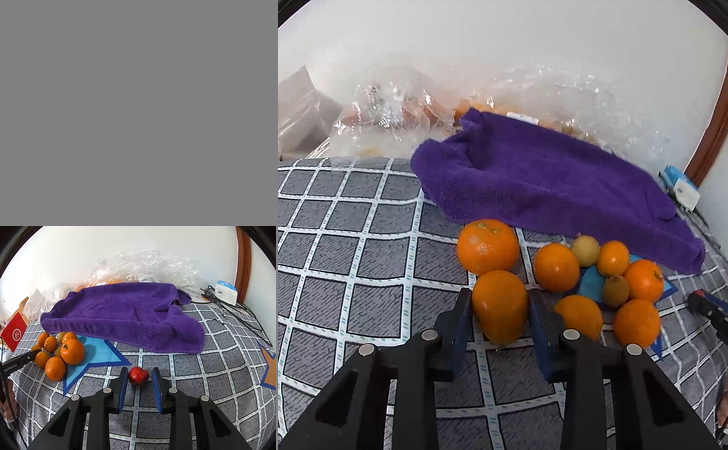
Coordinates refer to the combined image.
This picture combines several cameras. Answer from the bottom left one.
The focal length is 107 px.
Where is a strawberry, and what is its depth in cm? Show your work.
Pixel: (138, 375)
Opposite edges: (128, 372), (148, 380)
Span in pixels = sqrt((148 - 128)^2 + (380 - 372)^2) = 22 px
Actual span: about 2.2 cm
Distance = focal length * actual span / span in pixels = 107 * 2.2 / 22 = 10.7 cm
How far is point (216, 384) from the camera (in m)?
0.104
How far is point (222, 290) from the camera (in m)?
0.247
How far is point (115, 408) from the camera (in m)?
0.061
